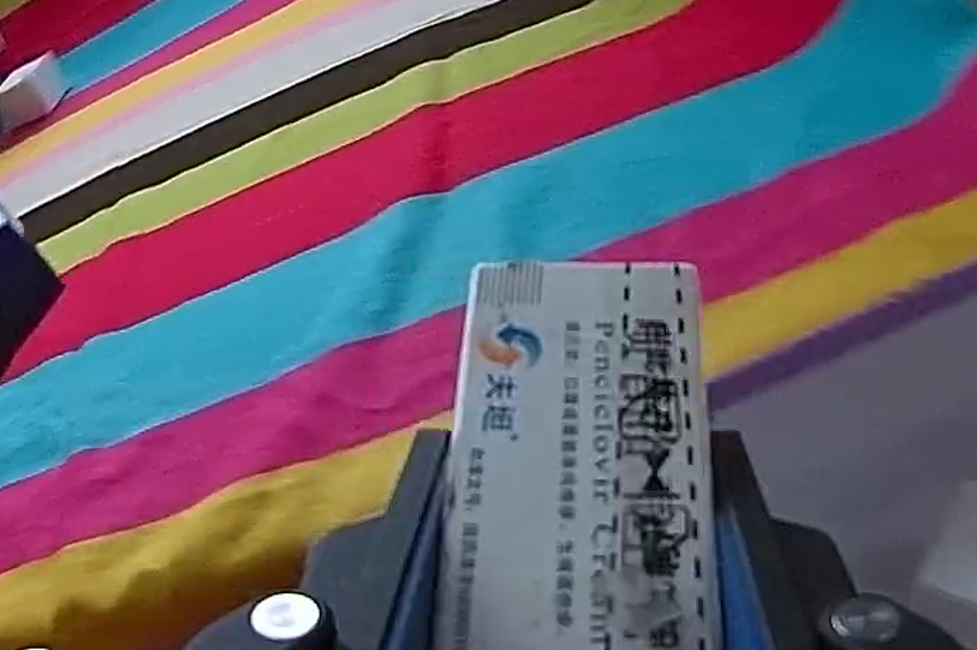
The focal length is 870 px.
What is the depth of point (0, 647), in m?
0.228
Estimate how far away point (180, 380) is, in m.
0.311
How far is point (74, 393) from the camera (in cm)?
31.9
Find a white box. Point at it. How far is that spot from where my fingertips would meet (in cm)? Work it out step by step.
Where the fingertips would meet: at (574, 513), depth ~ 12.9 cm
White box: at (570, 612), depth ~ 9.8 cm
Ahead = object depth - fingertip depth = 9.8 - 12.9 = -3.1 cm
Right of the fingertips ~ -0.1 cm
Down from the fingertips ~ 0.4 cm
Distance = sqrt(ahead**2 + right**2 + down**2) = sqrt((-3.1)**2 + (-0.1)**2 + 0.4**2) = 3.1 cm
